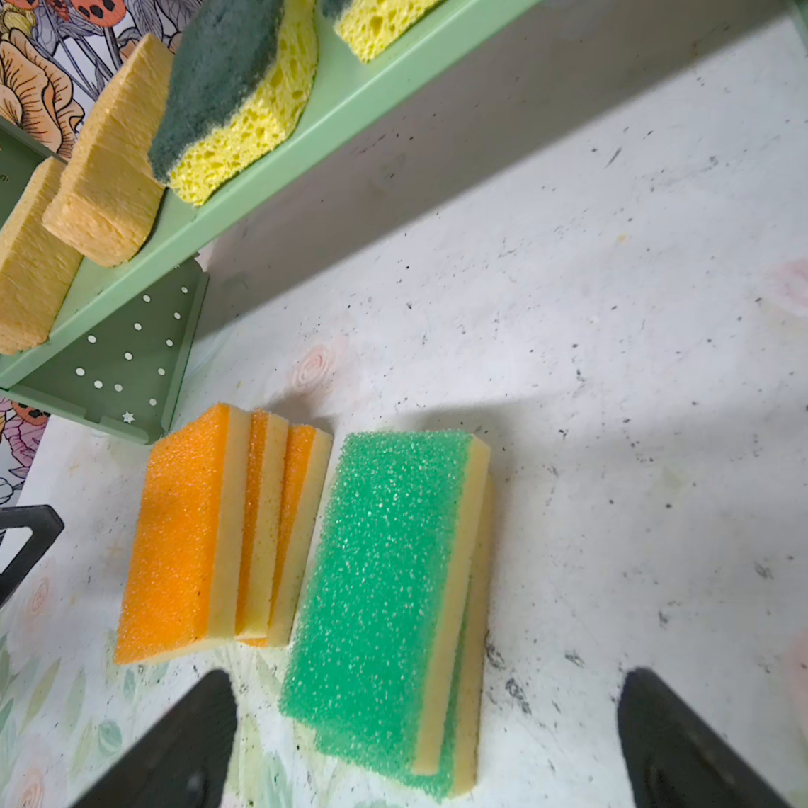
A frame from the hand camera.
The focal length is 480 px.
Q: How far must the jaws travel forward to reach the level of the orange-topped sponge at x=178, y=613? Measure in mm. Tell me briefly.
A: 99 mm forward.
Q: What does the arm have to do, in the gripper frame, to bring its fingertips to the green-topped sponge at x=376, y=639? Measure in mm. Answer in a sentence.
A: In the gripper's own frame, the offset from the fingertips to the green-topped sponge at x=376, y=639 is 17 mm to the left, 61 mm down and 65 mm forward.
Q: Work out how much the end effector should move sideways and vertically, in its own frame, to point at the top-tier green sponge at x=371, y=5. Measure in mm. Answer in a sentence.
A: To line the gripper up with the top-tier green sponge at x=371, y=5 in its own frame, it should move 14 mm to the left and 127 mm up.
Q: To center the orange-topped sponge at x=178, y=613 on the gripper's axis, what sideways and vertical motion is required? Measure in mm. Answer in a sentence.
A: The alignment correction needed for the orange-topped sponge at x=178, y=613 in the gripper's own frame is 112 mm to the left and 84 mm down.
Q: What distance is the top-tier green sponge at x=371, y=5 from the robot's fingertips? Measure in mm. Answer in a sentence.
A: It's 171 mm.
